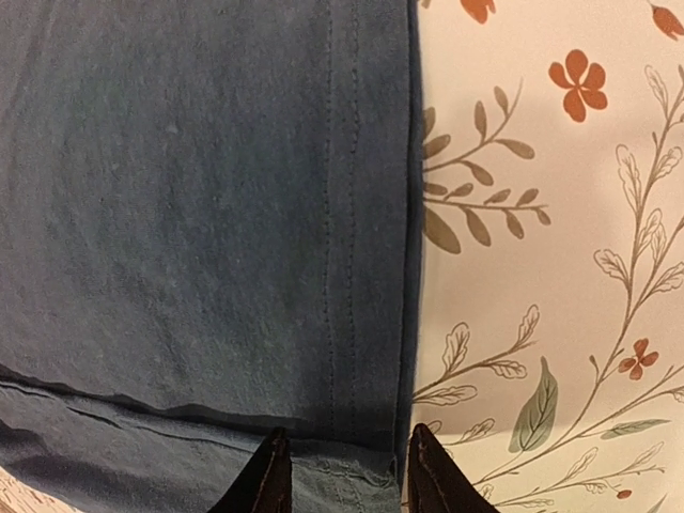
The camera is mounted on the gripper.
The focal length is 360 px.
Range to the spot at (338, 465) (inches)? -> 4.0 inches
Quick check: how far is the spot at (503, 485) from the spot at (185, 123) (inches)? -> 5.9 inches
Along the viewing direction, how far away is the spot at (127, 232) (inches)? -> 3.9 inches
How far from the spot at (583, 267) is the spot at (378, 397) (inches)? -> 2.5 inches
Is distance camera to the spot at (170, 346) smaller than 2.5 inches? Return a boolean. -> false
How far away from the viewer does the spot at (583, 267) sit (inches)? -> 3.1 inches
